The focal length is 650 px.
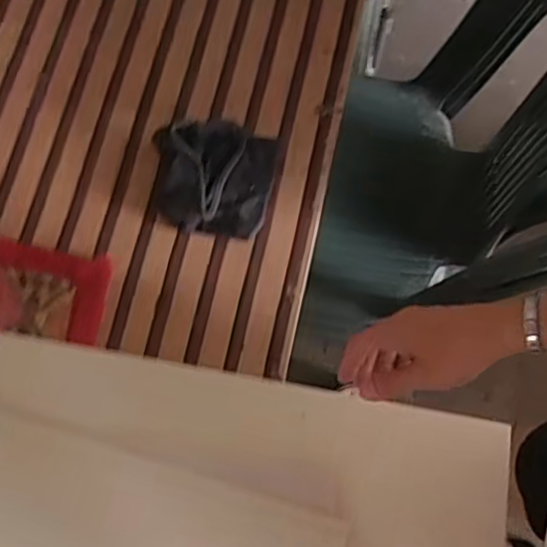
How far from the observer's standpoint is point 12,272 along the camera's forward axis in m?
0.680

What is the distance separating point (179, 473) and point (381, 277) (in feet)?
1.620

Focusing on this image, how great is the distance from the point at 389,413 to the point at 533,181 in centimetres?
40.2

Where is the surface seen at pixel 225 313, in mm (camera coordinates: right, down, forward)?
(-50, 44, 669)

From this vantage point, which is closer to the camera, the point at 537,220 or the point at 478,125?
the point at 537,220

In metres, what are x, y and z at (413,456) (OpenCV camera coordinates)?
(0.134, 0.178, 0.614)

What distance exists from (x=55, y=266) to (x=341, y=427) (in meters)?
0.338

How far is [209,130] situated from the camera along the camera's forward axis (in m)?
0.712

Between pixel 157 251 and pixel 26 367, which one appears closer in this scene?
pixel 26 367

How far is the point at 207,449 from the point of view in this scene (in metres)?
0.615

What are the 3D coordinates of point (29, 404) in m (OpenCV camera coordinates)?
(-0.235, 0.128, 0.622)

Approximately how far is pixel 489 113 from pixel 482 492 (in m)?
1.368

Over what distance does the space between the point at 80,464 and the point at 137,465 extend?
5.5cm

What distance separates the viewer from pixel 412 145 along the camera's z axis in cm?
105.7

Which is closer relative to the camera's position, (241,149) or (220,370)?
(220,370)

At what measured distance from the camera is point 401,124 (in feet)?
3.503

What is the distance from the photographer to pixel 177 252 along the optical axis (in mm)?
701

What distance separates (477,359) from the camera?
49.7 cm

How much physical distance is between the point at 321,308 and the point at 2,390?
18.57 inches

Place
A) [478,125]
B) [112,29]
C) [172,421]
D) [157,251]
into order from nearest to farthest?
[172,421] → [157,251] → [112,29] → [478,125]

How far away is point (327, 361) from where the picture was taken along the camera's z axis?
53.64 inches

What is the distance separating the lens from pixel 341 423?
0.632m

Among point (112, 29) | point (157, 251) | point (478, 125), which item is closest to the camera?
point (157, 251)
